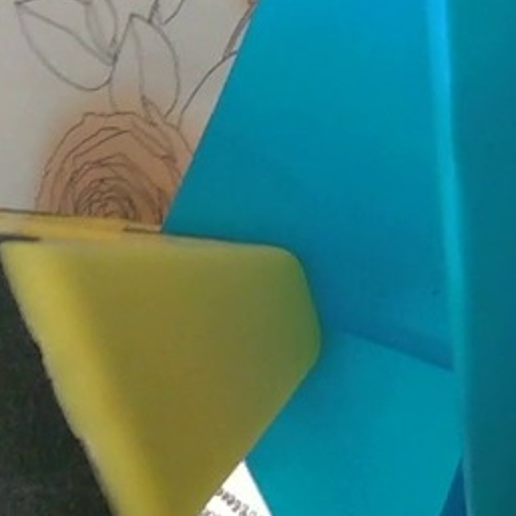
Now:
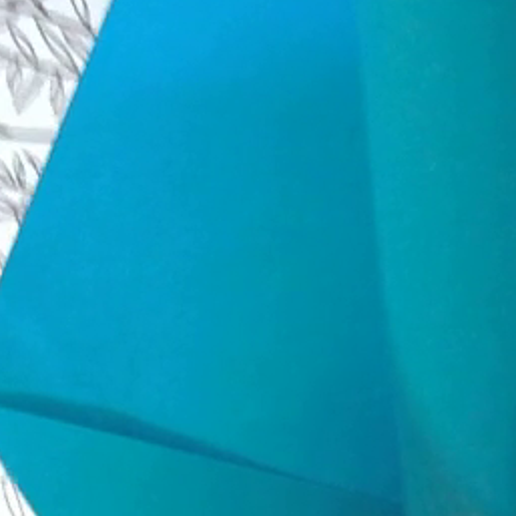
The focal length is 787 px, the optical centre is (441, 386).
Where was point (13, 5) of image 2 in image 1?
out of view
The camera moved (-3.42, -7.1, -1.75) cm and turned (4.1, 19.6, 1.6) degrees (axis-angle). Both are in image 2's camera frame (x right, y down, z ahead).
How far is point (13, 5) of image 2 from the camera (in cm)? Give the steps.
In image 1: out of view, so can't triangulate
Depth by eye ≈ 12.2 cm
